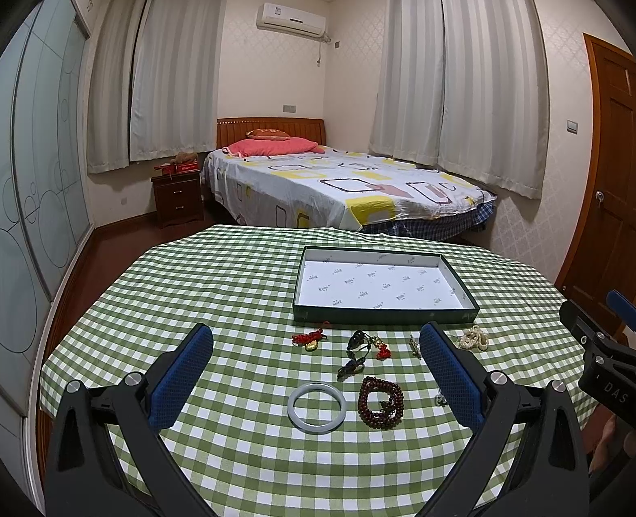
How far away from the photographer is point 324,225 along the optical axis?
0.87m

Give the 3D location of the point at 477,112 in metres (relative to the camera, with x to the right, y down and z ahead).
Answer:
(1.162, -1.056, 1.319)

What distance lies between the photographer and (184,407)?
9.24 inches

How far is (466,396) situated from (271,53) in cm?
317.7

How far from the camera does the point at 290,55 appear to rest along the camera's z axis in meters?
2.22

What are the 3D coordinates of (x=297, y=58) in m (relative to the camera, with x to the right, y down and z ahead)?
(-0.239, -2.396, 2.297)

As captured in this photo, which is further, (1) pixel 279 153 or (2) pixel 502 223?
(1) pixel 279 153

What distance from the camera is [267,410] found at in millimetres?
253

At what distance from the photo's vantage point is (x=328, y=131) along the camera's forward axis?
9.448 feet

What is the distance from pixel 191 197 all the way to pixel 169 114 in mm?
881

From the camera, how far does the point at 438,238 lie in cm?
118.4

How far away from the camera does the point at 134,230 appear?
1.89 metres

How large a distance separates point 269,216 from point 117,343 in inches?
38.20

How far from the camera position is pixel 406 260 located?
56.5 centimetres

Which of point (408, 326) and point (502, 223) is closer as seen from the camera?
point (408, 326)

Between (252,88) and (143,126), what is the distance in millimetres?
1241

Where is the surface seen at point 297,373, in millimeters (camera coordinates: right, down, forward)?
(-28, 153, 307)

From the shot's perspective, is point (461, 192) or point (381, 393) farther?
point (461, 192)

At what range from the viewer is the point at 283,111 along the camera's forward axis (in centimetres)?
256.8

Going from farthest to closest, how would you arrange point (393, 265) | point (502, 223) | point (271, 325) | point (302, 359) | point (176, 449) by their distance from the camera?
point (502, 223) → point (393, 265) → point (271, 325) → point (302, 359) → point (176, 449)

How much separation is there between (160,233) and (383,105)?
233.2cm

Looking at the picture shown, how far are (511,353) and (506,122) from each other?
1704 mm

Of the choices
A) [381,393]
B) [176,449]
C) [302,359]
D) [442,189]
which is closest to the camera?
[176,449]
